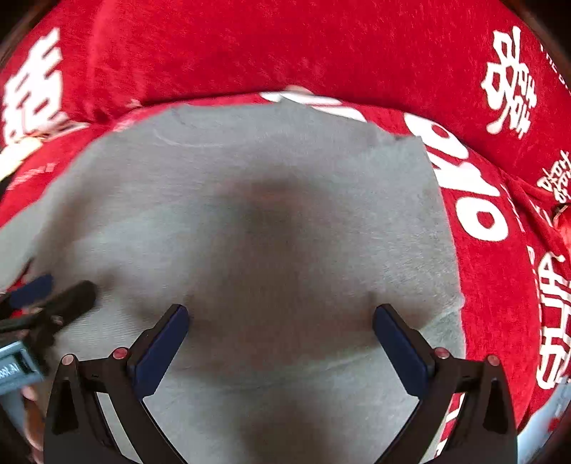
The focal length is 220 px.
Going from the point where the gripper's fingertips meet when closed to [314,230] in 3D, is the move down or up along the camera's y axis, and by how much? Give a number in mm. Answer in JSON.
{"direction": "up", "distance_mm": 44}

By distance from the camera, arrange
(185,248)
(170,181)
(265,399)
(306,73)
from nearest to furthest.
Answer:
(265,399)
(185,248)
(170,181)
(306,73)

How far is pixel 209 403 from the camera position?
0.098m

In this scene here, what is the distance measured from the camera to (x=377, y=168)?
159 mm

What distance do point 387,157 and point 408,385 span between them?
16.8cm

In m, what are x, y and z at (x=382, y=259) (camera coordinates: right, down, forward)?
(0.066, 0.011, 0.133)

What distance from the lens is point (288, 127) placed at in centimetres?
19.0

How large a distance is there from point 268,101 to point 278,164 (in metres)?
0.123

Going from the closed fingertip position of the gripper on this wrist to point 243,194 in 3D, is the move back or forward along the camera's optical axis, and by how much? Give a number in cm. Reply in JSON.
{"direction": "forward", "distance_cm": 2.5}

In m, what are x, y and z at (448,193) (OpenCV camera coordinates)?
(0.174, -0.051, 0.176)

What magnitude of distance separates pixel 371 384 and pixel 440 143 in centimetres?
28.1

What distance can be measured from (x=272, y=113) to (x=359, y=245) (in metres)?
0.164

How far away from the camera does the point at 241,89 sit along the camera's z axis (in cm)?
22.4

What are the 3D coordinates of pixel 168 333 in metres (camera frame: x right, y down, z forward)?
(-0.051, 0.041, 0.085)

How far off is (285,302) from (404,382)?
7.8 cm

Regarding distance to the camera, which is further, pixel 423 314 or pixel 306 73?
pixel 306 73

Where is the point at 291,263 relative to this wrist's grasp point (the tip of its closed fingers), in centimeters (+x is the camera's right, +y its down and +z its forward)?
(0.5, -2.4, 0.3)

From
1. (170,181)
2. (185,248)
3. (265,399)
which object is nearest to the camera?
(265,399)

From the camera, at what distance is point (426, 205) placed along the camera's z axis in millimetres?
143

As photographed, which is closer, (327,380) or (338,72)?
(327,380)

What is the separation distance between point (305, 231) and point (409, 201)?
0.283 ft

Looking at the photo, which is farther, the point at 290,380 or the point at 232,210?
the point at 232,210

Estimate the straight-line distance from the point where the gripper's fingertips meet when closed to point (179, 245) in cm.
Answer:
7.8

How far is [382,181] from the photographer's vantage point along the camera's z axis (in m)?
0.155

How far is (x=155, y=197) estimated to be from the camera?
0.502 ft

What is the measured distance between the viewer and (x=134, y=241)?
0.137 m

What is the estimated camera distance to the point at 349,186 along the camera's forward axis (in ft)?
0.513
